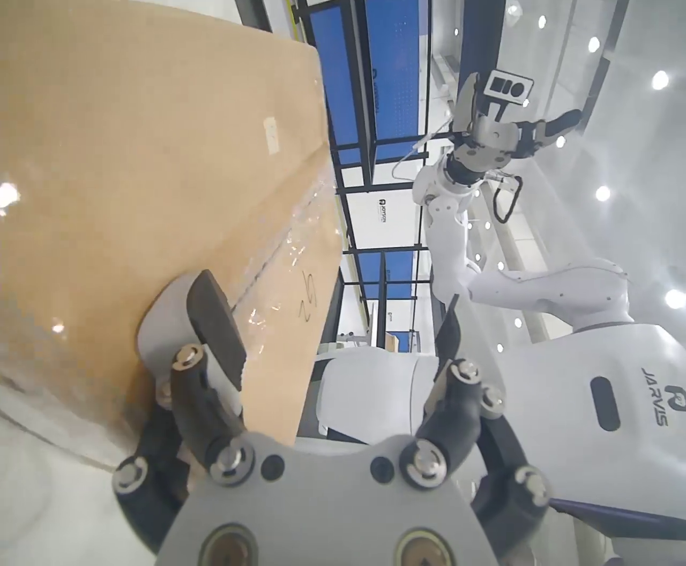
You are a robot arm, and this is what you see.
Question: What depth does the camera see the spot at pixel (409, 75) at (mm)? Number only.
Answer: 2233

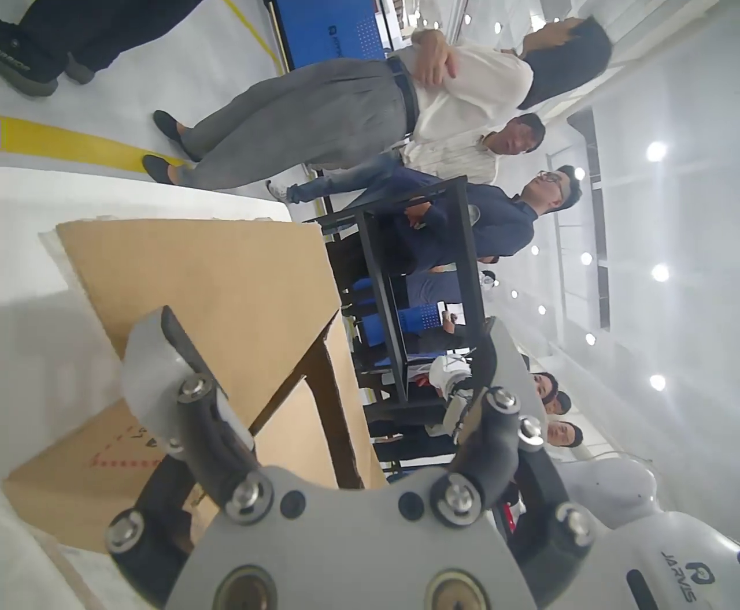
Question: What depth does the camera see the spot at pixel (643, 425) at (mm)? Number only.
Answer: 4176

